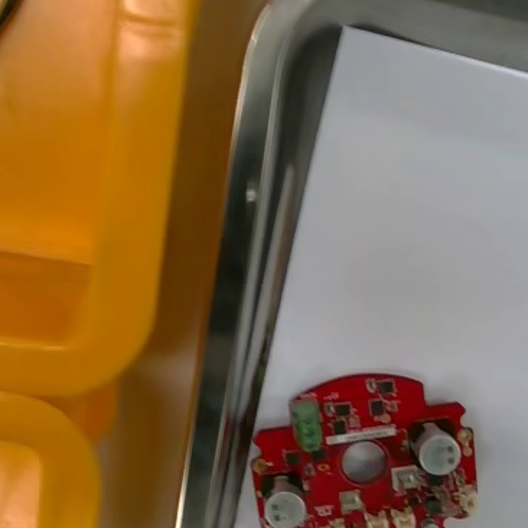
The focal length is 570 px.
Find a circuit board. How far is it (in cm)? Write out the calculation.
Location: (357, 476)
Edge pixels: (255, 486), (475, 469)
Apparent span = √((475 − 255)² + (486 − 469)²) = 221 px
Real span ≈ 9.1 cm
Depth = focal length × real span / apparent span = 570 × 9.1 / 221 = 23.5 cm
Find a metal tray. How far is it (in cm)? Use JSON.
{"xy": [289, 59], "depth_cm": 16.8}
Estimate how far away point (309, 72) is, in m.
0.184
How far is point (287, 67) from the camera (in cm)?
16.9
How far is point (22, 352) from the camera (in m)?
0.143
